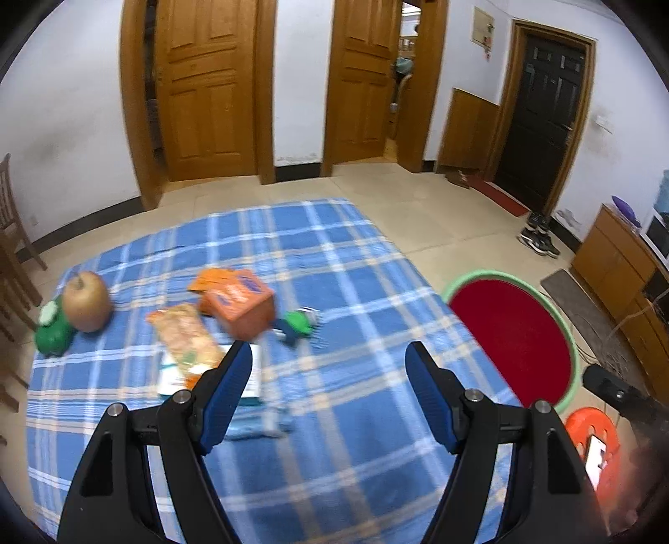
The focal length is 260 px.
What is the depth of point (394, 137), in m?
2.668
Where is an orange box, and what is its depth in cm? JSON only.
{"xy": [240, 301], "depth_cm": 20.5}
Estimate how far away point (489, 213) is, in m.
1.730
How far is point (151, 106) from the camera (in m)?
1.369
